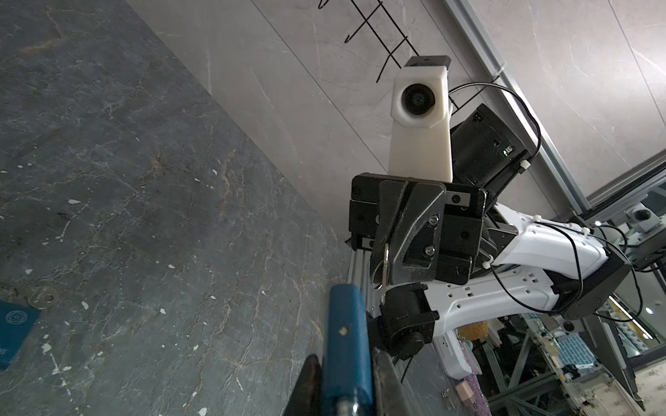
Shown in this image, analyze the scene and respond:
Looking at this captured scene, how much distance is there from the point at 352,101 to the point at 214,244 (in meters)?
0.42

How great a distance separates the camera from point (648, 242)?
0.55 metres

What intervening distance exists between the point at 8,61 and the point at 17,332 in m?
0.29

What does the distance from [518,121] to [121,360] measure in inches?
28.39

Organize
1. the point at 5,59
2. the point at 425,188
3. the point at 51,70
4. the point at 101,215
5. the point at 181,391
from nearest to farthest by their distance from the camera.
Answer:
the point at 425,188, the point at 181,391, the point at 101,215, the point at 5,59, the point at 51,70

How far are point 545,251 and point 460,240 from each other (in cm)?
22.9

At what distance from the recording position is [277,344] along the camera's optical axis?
38.2 centimetres

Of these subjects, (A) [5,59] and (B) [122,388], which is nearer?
(B) [122,388]

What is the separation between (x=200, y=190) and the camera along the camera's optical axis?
0.44 m

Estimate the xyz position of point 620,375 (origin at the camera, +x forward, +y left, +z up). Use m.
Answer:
(0.551, -0.581, -0.316)

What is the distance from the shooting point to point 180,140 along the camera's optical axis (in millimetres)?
472

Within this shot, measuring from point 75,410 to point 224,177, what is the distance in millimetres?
339

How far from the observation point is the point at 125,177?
0.36 m

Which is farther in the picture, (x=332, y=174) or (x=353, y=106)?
(x=332, y=174)

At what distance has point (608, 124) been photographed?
0.58 m

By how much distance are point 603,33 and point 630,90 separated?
12.7 cm

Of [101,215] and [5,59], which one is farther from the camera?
[5,59]

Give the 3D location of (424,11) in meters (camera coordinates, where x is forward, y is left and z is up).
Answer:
(0.558, -0.180, 0.359)

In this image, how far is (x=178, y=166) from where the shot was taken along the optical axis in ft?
1.42

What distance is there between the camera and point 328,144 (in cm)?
69.1

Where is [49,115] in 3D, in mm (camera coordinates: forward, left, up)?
(329, 304, 93)

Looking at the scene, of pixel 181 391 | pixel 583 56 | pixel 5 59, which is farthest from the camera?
pixel 583 56

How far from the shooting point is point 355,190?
0.763 feet
